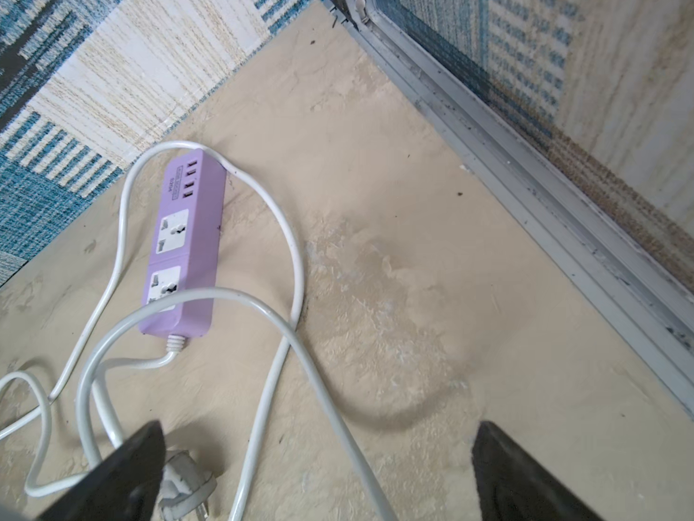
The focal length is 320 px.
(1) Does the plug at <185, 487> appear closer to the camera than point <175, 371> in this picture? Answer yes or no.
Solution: yes
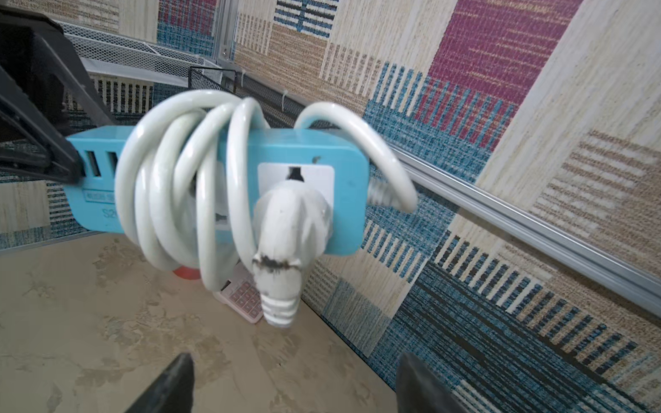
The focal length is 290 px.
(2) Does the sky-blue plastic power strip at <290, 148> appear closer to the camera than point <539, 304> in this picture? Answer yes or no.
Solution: yes
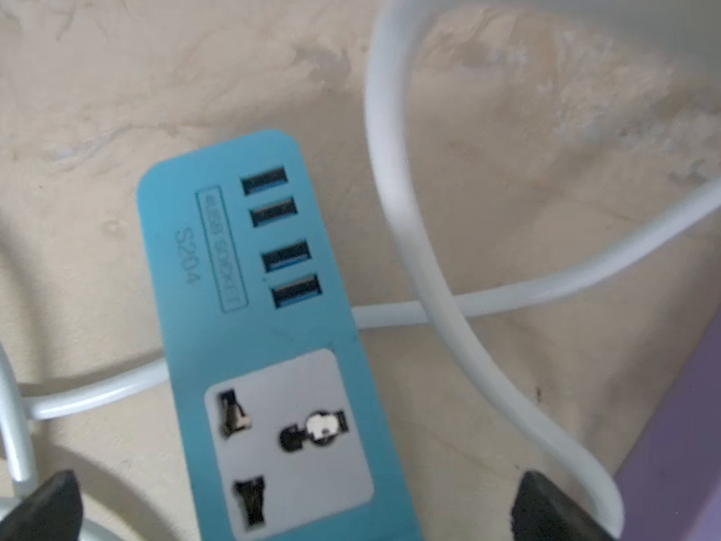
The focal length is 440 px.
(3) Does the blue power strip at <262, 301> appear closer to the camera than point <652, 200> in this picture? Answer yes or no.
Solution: yes
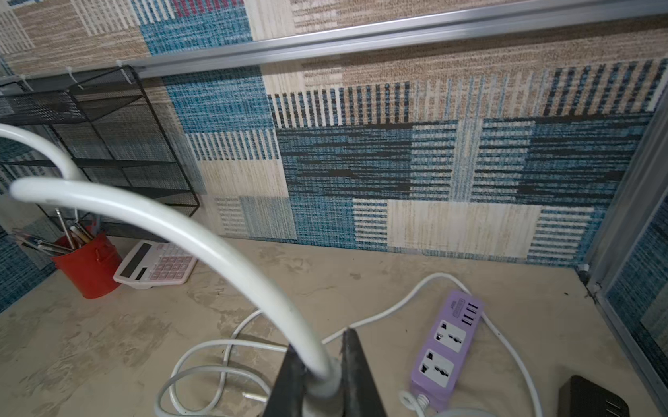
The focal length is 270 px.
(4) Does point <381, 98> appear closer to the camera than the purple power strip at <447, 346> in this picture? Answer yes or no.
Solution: no
